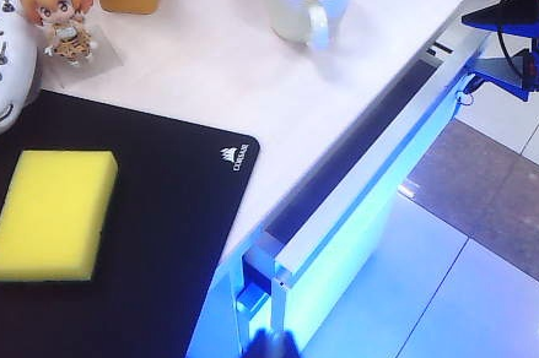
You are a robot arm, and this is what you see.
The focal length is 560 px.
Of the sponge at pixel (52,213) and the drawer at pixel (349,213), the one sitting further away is the drawer.
